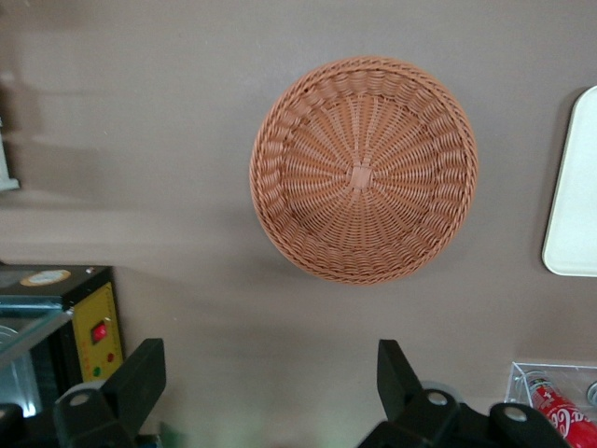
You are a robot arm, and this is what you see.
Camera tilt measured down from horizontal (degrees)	76 degrees
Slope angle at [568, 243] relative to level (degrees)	1 degree
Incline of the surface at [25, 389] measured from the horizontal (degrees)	16 degrees
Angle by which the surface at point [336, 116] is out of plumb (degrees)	89 degrees
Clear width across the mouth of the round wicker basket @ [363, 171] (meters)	0.276 m
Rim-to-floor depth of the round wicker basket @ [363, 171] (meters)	0.045 m
